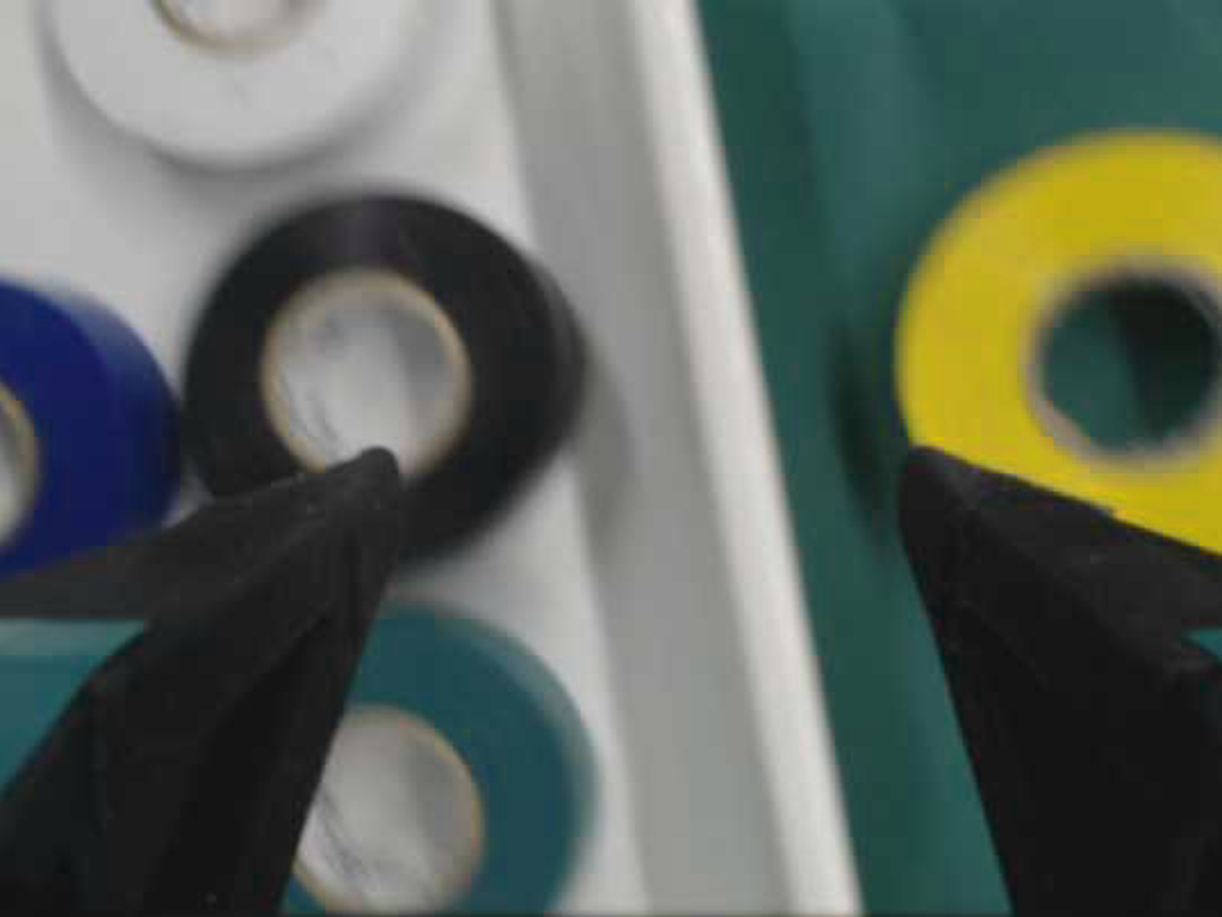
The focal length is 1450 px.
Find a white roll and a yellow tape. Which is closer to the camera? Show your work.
White roll: at (235, 26), depth ≈ 26.8 cm
Yellow tape: at (1109, 208), depth ≈ 23.1 cm
Compare the depths: 23.1 < 26.8
Closer: yellow tape
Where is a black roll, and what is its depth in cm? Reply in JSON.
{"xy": [508, 312], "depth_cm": 25.1}
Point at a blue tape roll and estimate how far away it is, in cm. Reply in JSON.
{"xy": [94, 397], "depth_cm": 26.5}
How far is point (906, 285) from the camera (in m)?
0.256
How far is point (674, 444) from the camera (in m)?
0.262
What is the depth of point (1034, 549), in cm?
12.3
